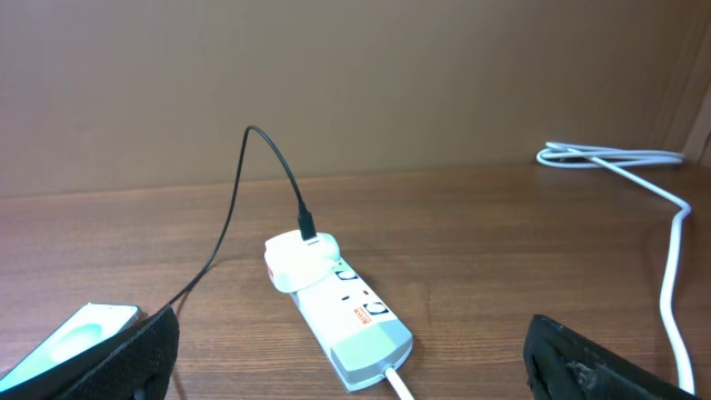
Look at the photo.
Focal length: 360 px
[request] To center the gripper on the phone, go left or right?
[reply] From what I can see, left.
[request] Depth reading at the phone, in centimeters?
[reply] Close to 34.2 centimeters.
